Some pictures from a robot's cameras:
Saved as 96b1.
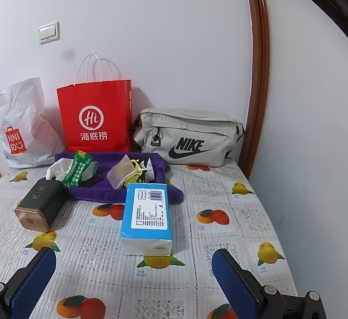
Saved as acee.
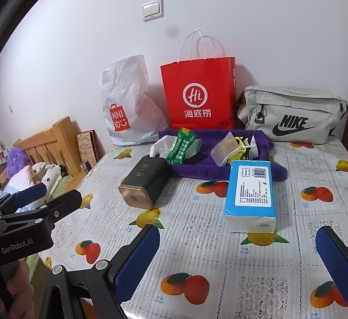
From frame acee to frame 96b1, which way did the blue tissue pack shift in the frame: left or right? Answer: Left.
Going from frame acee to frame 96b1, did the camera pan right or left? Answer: Right.
